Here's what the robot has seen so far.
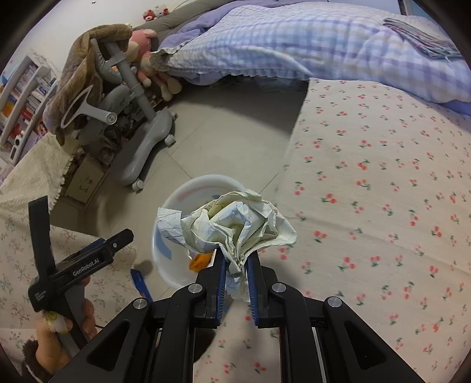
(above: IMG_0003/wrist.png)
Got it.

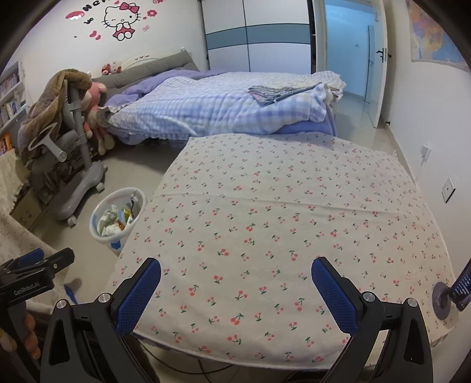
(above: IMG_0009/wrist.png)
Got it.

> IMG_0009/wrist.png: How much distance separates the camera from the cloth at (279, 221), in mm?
It's 319 mm away.
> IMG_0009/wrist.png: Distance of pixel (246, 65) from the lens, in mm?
Approximately 1997 mm.
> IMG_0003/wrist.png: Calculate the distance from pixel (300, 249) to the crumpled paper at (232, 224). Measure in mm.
The distance is about 95 mm.
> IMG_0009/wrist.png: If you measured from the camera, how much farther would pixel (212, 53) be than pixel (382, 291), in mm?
Roughly 1856 mm farther from the camera.
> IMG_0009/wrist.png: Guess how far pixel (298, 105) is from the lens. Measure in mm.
Estimated at 449 mm.
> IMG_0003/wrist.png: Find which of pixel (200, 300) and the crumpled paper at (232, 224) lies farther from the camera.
The crumpled paper at (232, 224) is further.
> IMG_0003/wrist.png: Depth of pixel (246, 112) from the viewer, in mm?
817 mm, roughly.
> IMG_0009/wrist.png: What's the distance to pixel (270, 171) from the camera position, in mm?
Approximately 420 mm.
